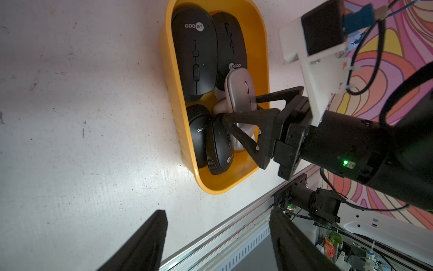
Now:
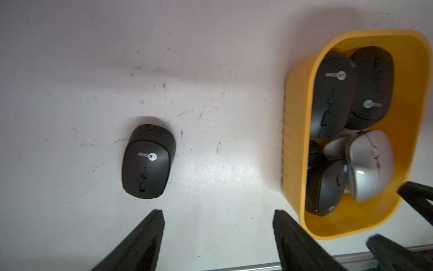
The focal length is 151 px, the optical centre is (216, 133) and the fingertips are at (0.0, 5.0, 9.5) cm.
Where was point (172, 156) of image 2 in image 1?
out of view
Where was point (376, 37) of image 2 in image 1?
[221, 1]
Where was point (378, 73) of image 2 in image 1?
[231, 37]
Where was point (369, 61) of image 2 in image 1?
[221, 25]
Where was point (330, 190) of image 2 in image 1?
[223, 141]
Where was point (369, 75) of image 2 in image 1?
[224, 39]
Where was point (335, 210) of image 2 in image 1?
[233, 160]
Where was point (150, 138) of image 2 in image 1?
out of view
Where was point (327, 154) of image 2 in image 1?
[216, 115]
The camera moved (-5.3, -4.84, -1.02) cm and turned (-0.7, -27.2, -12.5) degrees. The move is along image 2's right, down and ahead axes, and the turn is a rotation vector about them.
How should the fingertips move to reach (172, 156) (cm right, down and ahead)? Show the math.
In image 1: out of view, so can't triangulate
Depth ≈ 19.5 cm
Right of the camera ≈ -5.7 cm
Down from the camera ≈ 2.8 cm
From the fingertips = (right, down, depth) - fingertips = (-5.7, 2.8, 19.5) - (0.0, 5.0, 9.5) = (-5.7, -2.2, 10.0) cm
Would the fingertips close on that exact spot? no
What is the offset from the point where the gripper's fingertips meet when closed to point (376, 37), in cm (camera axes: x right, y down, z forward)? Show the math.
In image 1: (221, 1)
Lens distortion: small
Without the rotation = (221, 1) rotated by (0.7, 27.2, 12.5) degrees = (338, -16)
Disparity in y = -16 - 37 = -53 px
Pixels from centre = -16 - 133 = -149 px
Depth = (focal length * move down - pixels from centre * move ahead) / disparity = (151 * (-4.84) - (-149) * (-1.02)) / (-53) = (-730.84 - 151.98) / (-53) = -882.82 / (-53) = 16.7 cm
Right of the camera ≈ 17.7 cm
Down from the camera ≈ -9.9 cm
From the fingertips = (right, down, depth) - fingertips = (17.7, -9.9, 16.7) - (0.0, 5.0, 9.5) = (17.7, -14.9, 7.2) cm
Would the fingertips close on that exact spot? no
